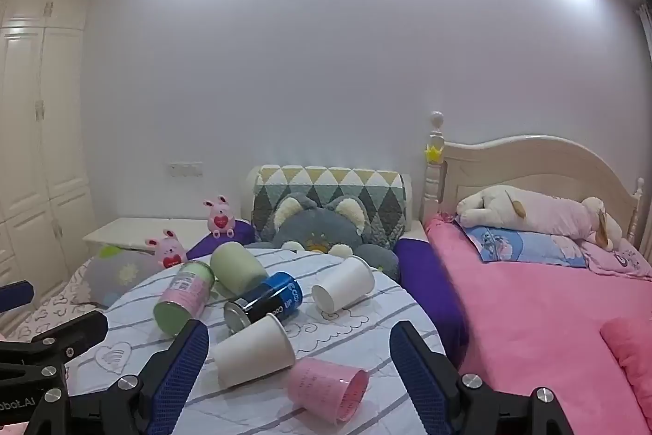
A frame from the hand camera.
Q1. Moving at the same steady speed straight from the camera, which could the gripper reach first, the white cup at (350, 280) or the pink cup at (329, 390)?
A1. The pink cup.

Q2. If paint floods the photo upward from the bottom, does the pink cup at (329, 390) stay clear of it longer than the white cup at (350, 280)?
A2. No.

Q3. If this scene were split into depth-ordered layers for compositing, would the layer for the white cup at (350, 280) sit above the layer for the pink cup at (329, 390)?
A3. No.

